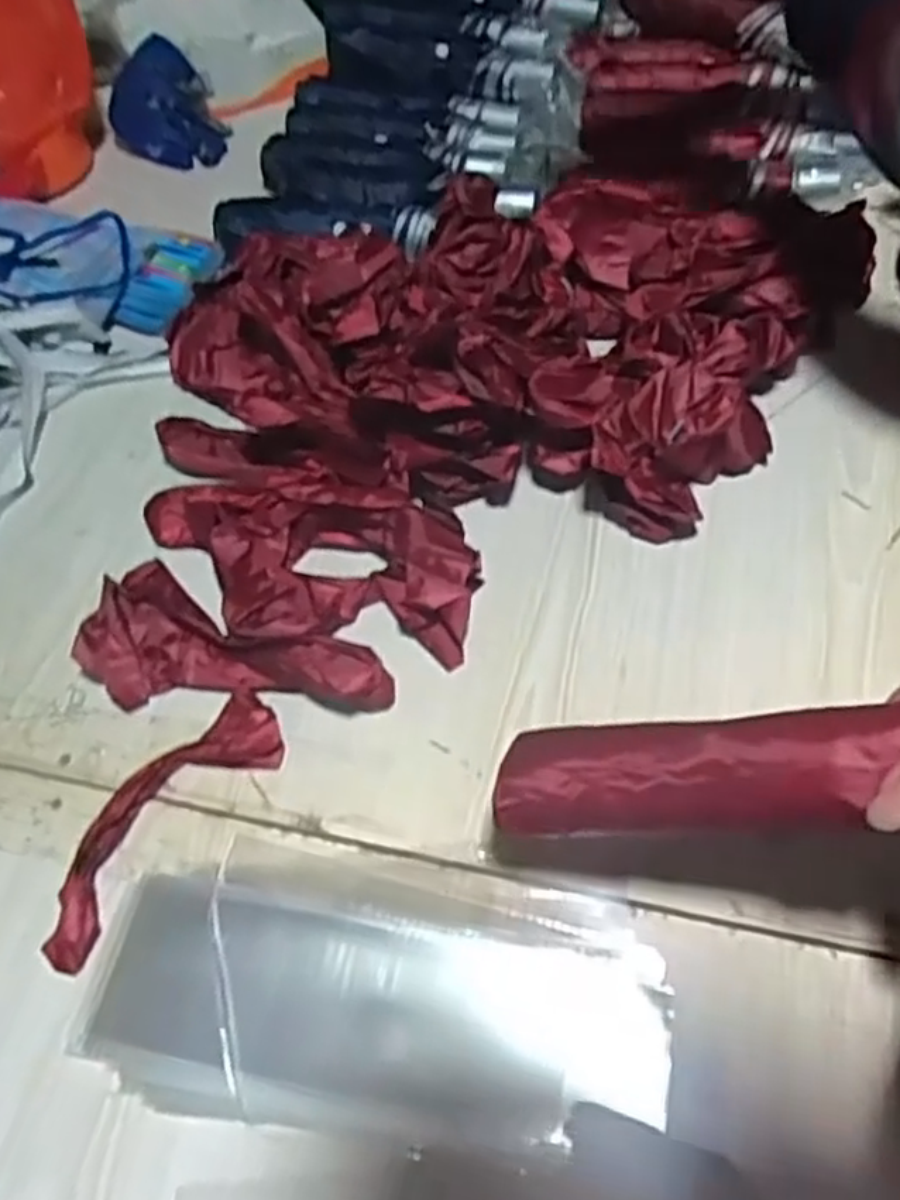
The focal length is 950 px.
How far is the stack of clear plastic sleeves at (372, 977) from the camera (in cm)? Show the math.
Endpoints: (99, 958), (669, 1043)
Real size ≈ 30.9 cm
Size in the image = √((669 − 99)² + (1043 − 958)²) = 576 px
Depth = focal length × real size / size in the image = 950 × 30.9 / 576 = 51.0 cm
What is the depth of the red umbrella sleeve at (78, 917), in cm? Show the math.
Endpoints: (274, 713), (42, 950)
Real size ≈ 19.9 cm
Size in the image = √((274 − 42)² + (950 − 713)²) = 332 px
Depth = focal length × real size / size in the image = 950 × 19.9 / 332 = 56.9 cm
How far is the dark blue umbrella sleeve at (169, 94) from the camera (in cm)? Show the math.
Endpoints: (164, 36), (164, 166)
Real size ≈ 13.4 cm
Size in the image = 166 − 36 = 130 px
Depth = focal length × real size / size in the image = 950 × 13.4 / 130 = 97.9 cm
